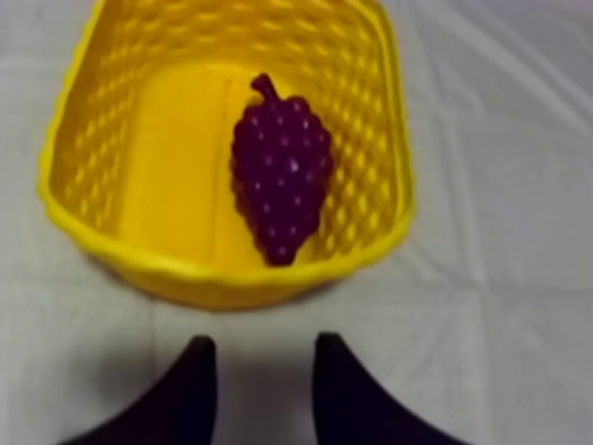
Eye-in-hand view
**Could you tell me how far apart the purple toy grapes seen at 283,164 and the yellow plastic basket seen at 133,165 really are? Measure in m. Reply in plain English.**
The distance from the purple toy grapes seen at 283,164 to the yellow plastic basket seen at 133,165 is 0.104 m.

